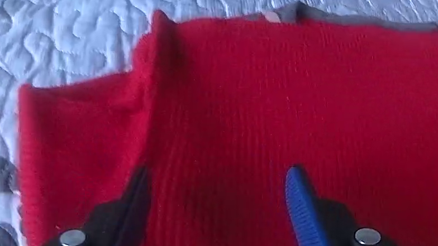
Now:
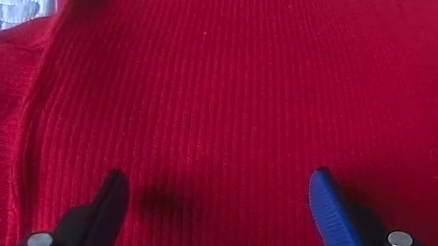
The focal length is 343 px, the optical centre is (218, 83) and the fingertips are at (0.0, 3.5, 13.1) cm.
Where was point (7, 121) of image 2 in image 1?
[108, 186]
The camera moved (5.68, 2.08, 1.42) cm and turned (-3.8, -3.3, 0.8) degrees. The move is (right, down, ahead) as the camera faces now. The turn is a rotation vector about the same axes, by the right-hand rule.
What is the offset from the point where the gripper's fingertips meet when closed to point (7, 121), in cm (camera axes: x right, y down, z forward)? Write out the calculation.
Same point in image 1: (108, 186)
Lens distortion: too large to triangulate
Estimated depth ≈ 13.7 cm
Right of the camera ≈ -9.8 cm
Down from the camera ≈ 1.8 cm
From the fingertips = (right, down, depth) − fingertips = (-9.8, 1.8, 13.7) − (0.0, 3.5, 13.1) = (-9.8, -1.7, 0.6) cm
Is that point where the fingertips would close? no
